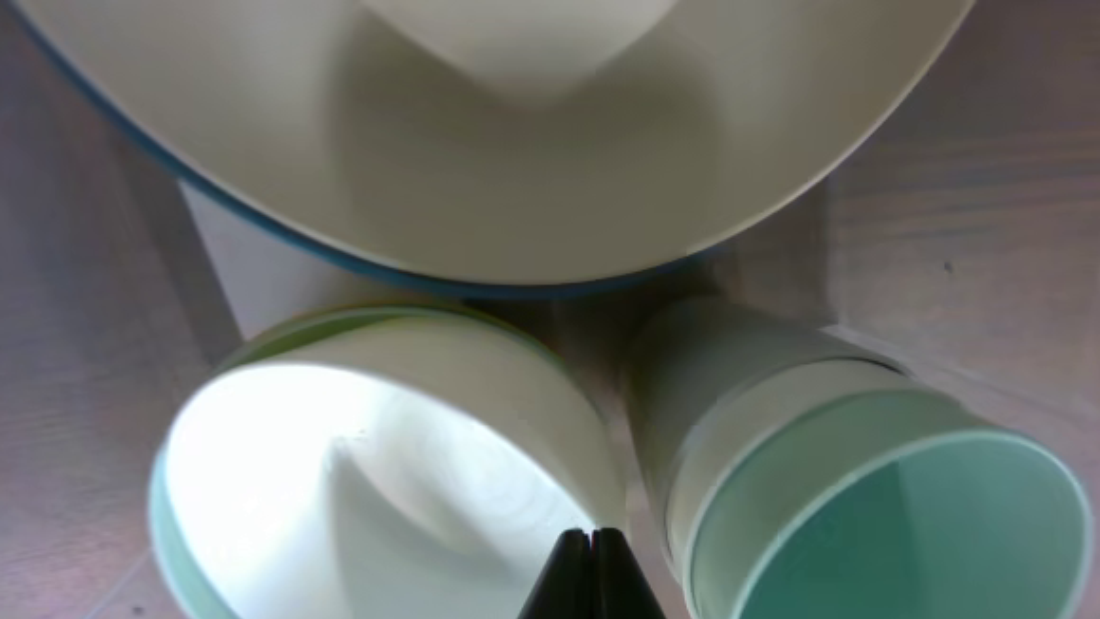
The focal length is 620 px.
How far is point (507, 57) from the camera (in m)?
0.174
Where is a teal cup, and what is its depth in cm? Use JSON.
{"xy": [892, 551], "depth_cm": 15.8}
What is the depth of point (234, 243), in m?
0.192
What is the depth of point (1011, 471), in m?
0.131
